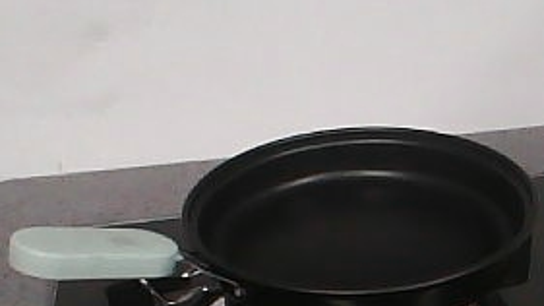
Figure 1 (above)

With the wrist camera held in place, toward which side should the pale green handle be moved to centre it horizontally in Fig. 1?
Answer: right
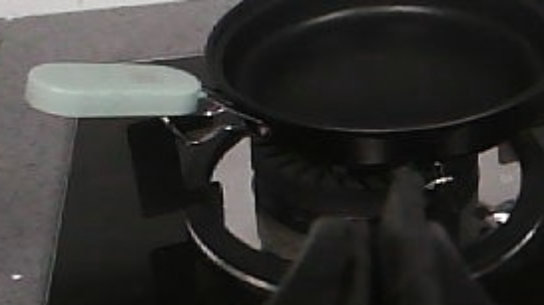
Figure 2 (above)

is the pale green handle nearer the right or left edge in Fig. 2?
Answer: left
